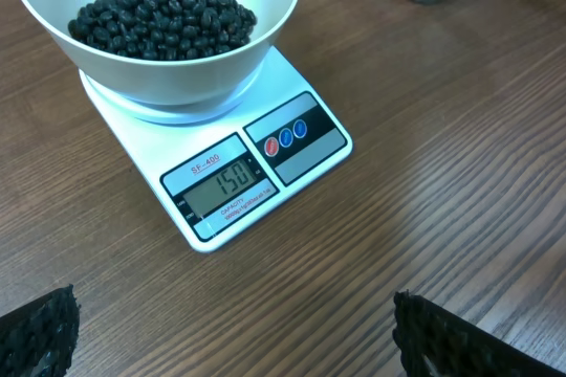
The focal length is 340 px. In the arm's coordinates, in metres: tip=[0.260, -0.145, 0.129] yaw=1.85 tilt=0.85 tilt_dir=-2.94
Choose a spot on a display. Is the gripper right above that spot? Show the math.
Display: pixel (227, 183)
Going straight down, the gripper lands at: (222, 321)
Offset right in the picture ≈ 0.000 m
Offset up in the picture ≈ 0.091 m
Picture right, in the arm's axes = (cos(yaw), sin(yaw)) = (cos(1.85), sin(1.85)) = (-0.276, 0.961)
Picture up, in the arm's axes = (-sin(yaw), cos(yaw)) = (-0.961, -0.276)
Move = offset right · picture right + offset up · picture up = 0.000 · (-0.276, 0.961) + 0.091 · (-0.961, -0.276) = (-0.087, -0.025) m
New position = tip + move = (0.260, -0.145) + (-0.087, -0.025) = (0.173, -0.170) m
Distance to move = √((-0.087)² + (-0.025)²) = 0.091 m
Lined up (within 0.02 m)? 0.091 ≥ 0.02, so no
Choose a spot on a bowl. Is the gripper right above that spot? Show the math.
Bowl: pixel (188, 82)
Going straight down, the gripper lands at: (222, 321)
Offset right in the picture ≈ -0.027 m
Offset up in the picture ≈ 0.121 m
Picture right, in the arm's axes = (cos(yaw), sin(yaw)) = (cos(1.85), sin(1.85)) = (-0.276, 0.961)
Picture up, in the arm's axes = (-sin(yaw), cos(yaw)) = (-0.961, -0.276)
Move = offset right · picture right + offset up · picture up = -0.027 · (-0.276, 0.961) + 0.121 · (-0.961, -0.276) = (-0.109, -0.059) m
New position = tip + move = (0.260, -0.145) + (-0.109, -0.059) = (0.151, -0.204) m
Distance to move = √((-0.109)² + (-0.059)²) = 0.124 m
Lined up (within 0.02 m)? 0.124 ≥ 0.02, so no
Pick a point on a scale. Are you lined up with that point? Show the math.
Scale: pixel (230, 152)
Going straight down, the gripper lands at: (222, 321)
Offset right in the picture ≈ 0.001 m
Offset up in the picture ≈ 0.114 m
Picture right, in the arm's axes = (cos(yaw), sin(yaw)) = (cos(1.85), sin(1.85)) = (-0.276, 0.961)
Picture up, in the arm's axes = (-sin(yaw), cos(yaw)) = (-0.961, -0.276)
Move = offset right · picture right + offset up · picture up = 0.001 · (-0.276, 0.961) + 0.114 · (-0.961, -0.276) = (-0.110, -0.031) m
New position = tip + move = (0.260, -0.145) + (-0.110, -0.031) = (0.150, -0.176) m
Distance to move = √((-0.110)² + (-0.031)²) = 0.114 m
Lined up (within 0.02 m)? 0.114 ≥ 0.02, so no
